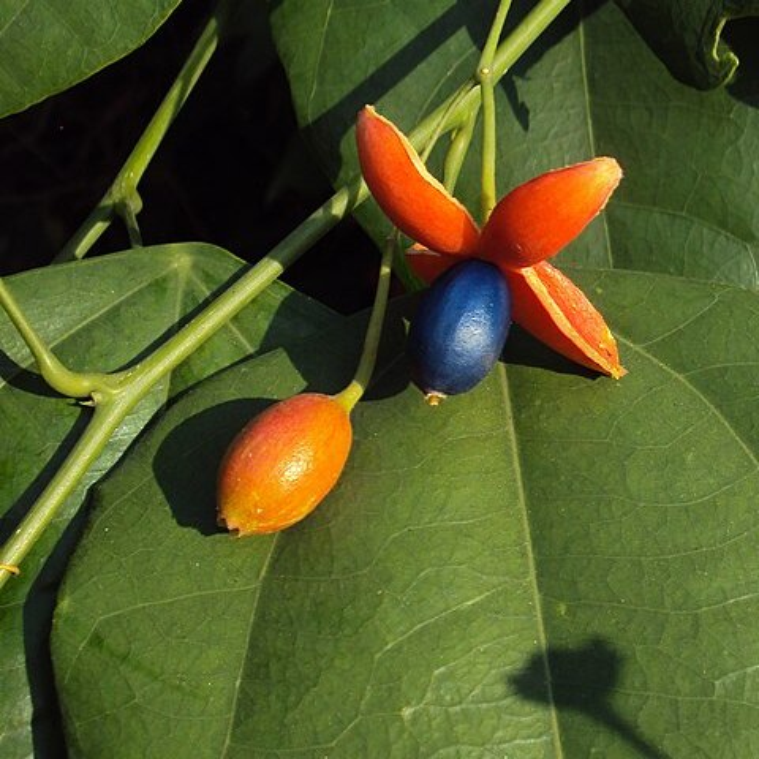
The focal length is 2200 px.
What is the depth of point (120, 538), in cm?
27.9
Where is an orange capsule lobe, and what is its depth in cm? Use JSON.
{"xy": [411, 188], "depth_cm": 25.5}
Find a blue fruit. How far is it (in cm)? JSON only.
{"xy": [459, 329], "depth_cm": 26.0}
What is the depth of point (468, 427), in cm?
28.2
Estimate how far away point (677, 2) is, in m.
0.30
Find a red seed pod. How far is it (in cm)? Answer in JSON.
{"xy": [283, 464], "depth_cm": 26.0}
